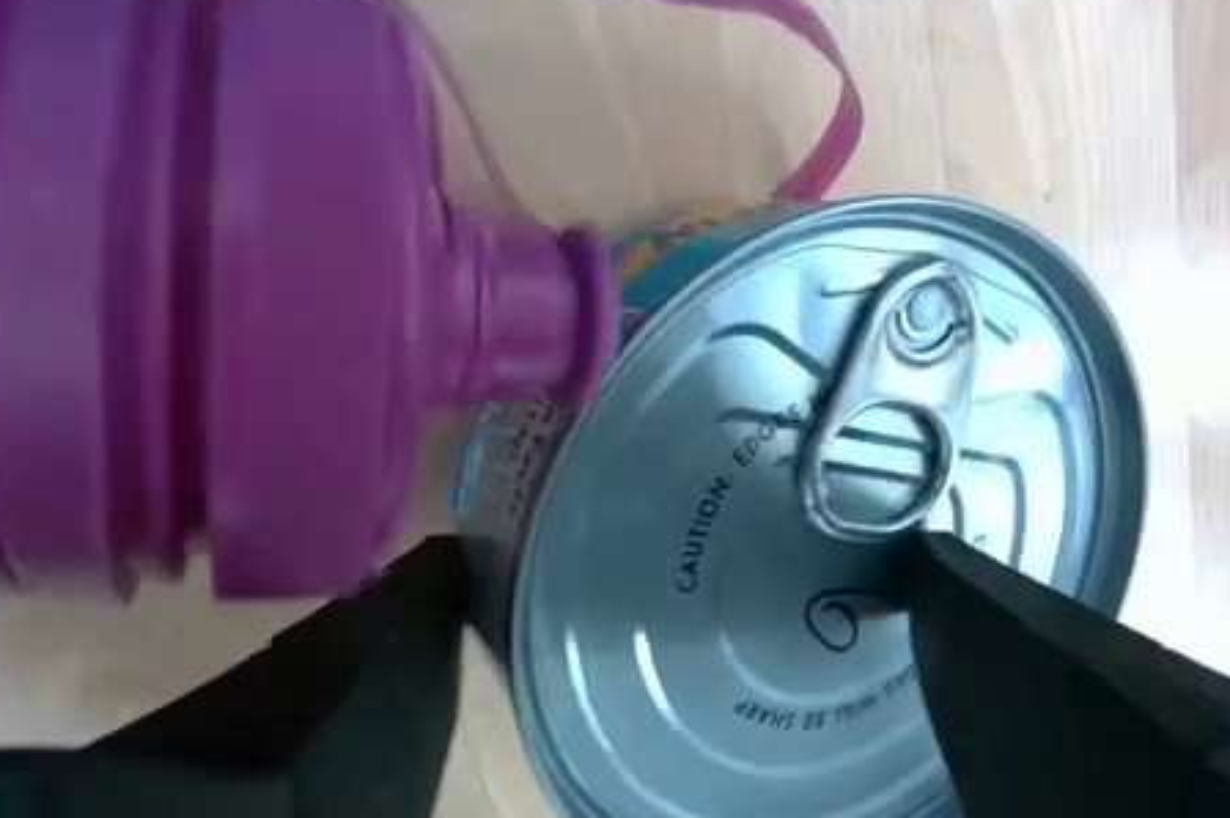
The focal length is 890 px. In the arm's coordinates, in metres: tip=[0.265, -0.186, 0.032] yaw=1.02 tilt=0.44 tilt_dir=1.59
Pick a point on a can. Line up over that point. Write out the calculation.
Can: at (833, 547)
Going straight down, the gripper lands at: (669, 573)
Error right in the image ≈ 0.012 m
Error up in the image ≈ 0.006 m
Image right, in the arm's axes = (cos(yaw), sin(yaw)) = (cos(1.02), sin(1.02)) = (0.523, 0.852)
Image up, in the arm's axes = (-sin(yaw), cos(yaw)) = (-0.852, 0.523)
Move = error right × image right + error up × image up = 0.012 × (0.523, 0.852) + 0.006 × (-0.852, 0.523) = (0.001, 0.013) m
Goal = tip + move = (0.265, -0.186) + (0.001, 0.013) = (0.266, -0.173) m
Length of the move = √(0.001² + 0.013²) = 0.013 m
Lined up before moving (within 0.02 m)? 0.013 < 0.02, so yes
